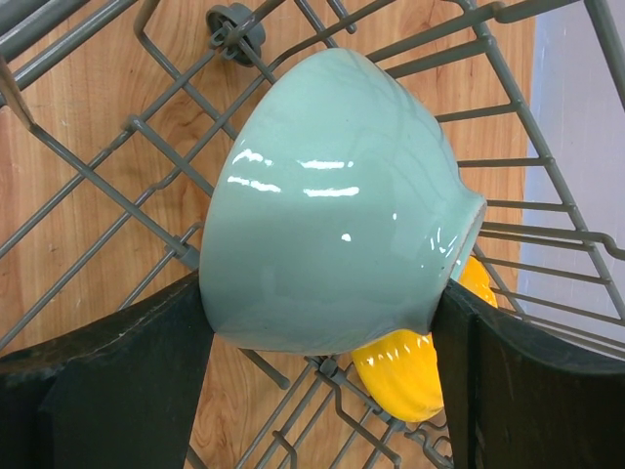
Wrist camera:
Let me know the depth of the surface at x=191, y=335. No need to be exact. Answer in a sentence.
The estimated depth of the surface at x=191, y=335 from the camera is 13 centimeters.
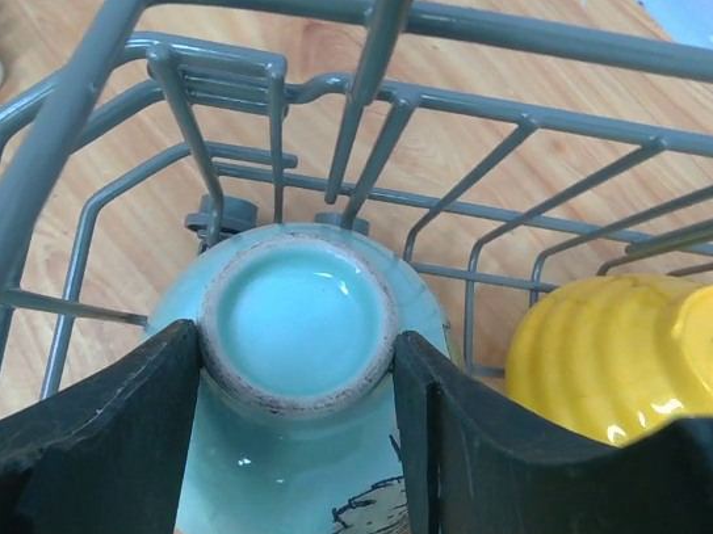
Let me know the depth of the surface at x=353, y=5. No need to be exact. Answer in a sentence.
The estimated depth of the surface at x=353, y=5 from the camera is 10 centimeters.
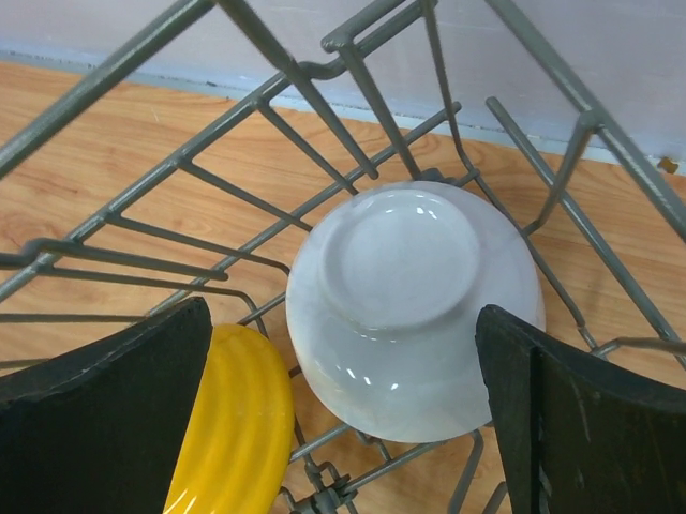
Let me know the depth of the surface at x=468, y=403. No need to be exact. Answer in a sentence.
The estimated depth of the surface at x=468, y=403 from the camera is 16 centimeters.
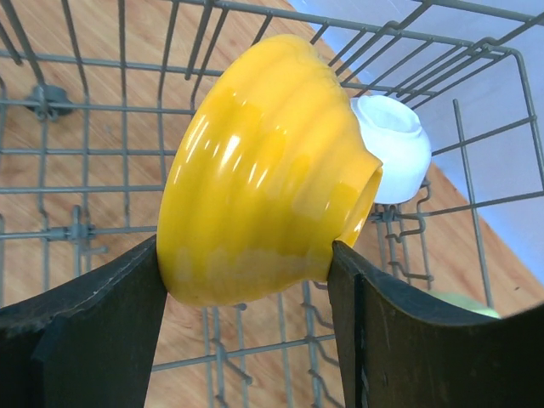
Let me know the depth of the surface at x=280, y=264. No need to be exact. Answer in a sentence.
The estimated depth of the surface at x=280, y=264 from the camera is 13 centimeters.
